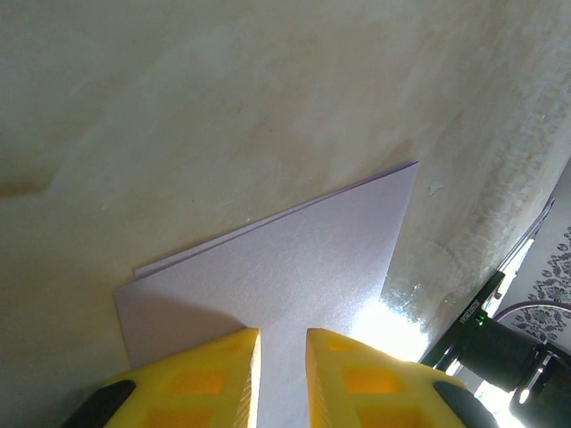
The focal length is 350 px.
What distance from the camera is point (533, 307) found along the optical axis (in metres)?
0.626

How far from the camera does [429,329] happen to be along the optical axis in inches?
11.08

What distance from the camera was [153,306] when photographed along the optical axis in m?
0.065

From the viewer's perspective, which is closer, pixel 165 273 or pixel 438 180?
pixel 165 273

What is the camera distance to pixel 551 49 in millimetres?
174

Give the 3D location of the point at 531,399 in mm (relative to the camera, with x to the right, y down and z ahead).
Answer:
(236, 172, 326)

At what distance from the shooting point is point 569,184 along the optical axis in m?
0.530

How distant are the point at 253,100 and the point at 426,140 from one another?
78 millimetres

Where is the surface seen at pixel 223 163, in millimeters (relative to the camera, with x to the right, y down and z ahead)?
(-10, -9, 62)

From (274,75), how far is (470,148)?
0.414 ft

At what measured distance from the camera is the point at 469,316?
38.2cm

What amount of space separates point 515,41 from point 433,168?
0.060 metres

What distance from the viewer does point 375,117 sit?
0.089m

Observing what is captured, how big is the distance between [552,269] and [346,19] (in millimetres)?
701

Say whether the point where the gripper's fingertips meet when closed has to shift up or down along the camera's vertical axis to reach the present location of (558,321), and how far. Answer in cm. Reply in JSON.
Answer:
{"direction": "down", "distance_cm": 14.9}

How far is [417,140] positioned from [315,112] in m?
0.054

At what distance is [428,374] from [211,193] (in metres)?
0.054

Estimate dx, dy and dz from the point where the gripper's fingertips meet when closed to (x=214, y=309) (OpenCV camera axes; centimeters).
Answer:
(-1.5, -1.4, -1.6)

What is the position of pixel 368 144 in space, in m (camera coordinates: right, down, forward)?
(0.024, -0.019, 0.093)

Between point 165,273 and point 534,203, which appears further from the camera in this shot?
point 534,203

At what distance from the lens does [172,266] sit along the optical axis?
0.064 metres

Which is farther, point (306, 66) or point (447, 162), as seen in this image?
point (447, 162)

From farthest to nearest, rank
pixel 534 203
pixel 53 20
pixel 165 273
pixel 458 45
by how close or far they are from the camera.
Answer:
pixel 534 203, pixel 458 45, pixel 165 273, pixel 53 20

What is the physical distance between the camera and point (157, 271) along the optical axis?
0.204ft

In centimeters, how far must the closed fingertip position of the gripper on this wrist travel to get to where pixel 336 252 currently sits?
3.2

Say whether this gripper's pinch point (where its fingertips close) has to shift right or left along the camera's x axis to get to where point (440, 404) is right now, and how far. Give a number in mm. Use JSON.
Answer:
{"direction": "right", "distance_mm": 26}

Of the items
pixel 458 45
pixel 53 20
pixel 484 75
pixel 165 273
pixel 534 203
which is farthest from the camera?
pixel 534 203
